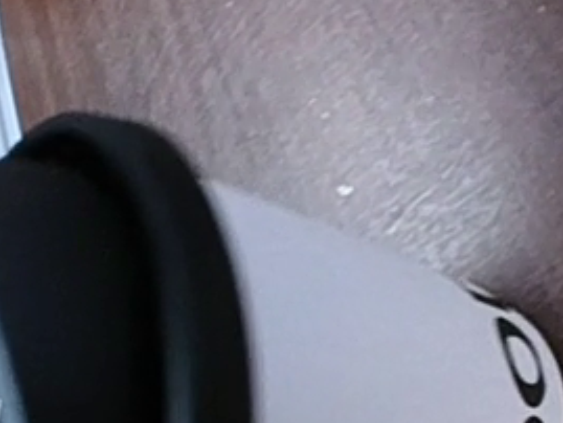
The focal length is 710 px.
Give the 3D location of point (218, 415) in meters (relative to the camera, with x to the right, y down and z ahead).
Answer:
(-0.006, 0.020, 0.067)

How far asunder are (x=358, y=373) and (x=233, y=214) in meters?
0.026

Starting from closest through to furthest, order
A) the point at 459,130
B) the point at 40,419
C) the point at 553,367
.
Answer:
the point at 40,419 → the point at 553,367 → the point at 459,130

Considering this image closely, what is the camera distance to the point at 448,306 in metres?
0.118

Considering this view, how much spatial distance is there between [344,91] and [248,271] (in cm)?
13.2

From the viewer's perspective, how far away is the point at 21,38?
13.78 inches

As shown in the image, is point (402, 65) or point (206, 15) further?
point (206, 15)

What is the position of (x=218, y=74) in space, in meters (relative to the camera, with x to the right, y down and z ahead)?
(-0.022, -0.047, 0.242)

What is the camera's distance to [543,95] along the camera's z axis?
6.43 inches

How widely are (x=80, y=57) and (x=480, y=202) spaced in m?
0.203

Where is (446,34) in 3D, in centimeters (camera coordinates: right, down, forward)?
(4.3, -4.8, 18.3)

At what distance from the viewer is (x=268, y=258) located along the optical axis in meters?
0.086

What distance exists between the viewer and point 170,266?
7.1cm

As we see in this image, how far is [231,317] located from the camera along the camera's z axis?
72 mm

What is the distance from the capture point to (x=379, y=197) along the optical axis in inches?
7.65

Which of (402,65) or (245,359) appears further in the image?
(402,65)

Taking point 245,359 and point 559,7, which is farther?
point 559,7

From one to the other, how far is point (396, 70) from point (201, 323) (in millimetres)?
140

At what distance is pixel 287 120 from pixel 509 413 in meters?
0.123

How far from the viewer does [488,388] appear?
117 millimetres

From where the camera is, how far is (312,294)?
0.088 m

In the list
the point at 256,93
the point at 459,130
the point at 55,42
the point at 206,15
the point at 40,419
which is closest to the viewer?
the point at 40,419

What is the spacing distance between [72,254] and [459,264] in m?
0.125
